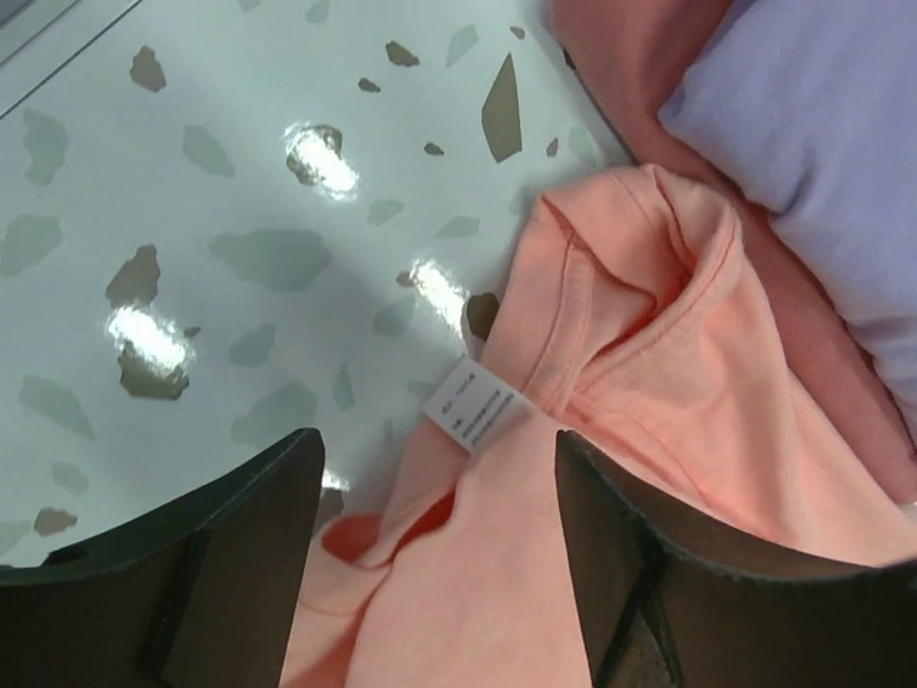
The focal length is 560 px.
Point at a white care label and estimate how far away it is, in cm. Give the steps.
Location: (473, 404)
Edges: (451, 437), (499, 378)
Size in the image = √((499 - 451)² + (437 - 378)²) = 76 px
Physical size ≈ 2.5 cm
Depth = focal length × physical size / size in the image = 560 × 2.5 / 76 = 18.4 cm
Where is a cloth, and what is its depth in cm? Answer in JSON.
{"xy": [632, 49], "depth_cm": 15.7}
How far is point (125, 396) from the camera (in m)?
0.166
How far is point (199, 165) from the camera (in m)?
0.160
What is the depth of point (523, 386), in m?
0.178
